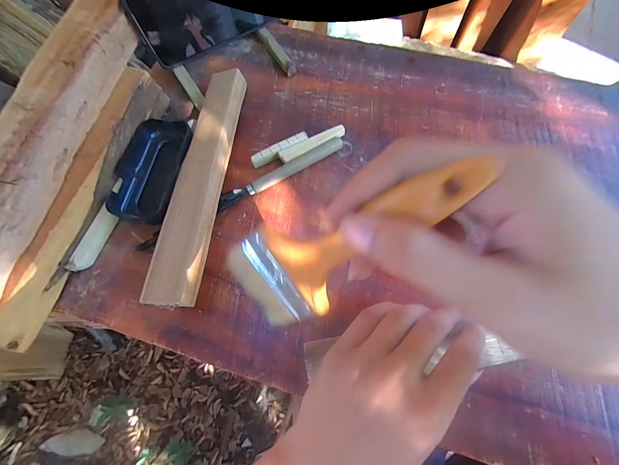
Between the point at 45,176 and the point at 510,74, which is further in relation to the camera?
the point at 510,74

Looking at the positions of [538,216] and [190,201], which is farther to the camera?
[190,201]

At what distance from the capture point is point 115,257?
0.27 meters

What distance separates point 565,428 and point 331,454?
18.4 centimetres

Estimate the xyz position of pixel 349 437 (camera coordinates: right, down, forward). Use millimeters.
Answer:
(22, 114, 159)

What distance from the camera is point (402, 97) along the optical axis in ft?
1.08

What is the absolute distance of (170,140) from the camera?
30.4cm

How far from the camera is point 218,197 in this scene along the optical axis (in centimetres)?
26.6

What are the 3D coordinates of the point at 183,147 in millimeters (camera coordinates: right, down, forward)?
(-125, -84, 283)

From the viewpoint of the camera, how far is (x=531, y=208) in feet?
0.33

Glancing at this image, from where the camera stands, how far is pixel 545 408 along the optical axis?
8.44 inches

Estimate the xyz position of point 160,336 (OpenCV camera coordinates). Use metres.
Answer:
(-0.126, 0.088, 0.242)

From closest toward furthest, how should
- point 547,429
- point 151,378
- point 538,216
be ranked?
1. point 538,216
2. point 547,429
3. point 151,378

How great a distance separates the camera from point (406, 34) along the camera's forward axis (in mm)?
1486

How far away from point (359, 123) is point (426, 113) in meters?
0.08

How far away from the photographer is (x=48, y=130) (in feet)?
0.76

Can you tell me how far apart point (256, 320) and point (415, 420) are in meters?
0.14

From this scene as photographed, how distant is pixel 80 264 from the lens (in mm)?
258

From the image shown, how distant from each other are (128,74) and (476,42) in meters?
1.75

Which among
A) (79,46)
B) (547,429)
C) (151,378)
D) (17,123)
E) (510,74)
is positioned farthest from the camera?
(151,378)

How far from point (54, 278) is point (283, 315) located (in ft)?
0.66

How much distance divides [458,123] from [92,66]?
14.47 inches

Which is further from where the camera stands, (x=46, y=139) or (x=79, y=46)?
(x=79, y=46)
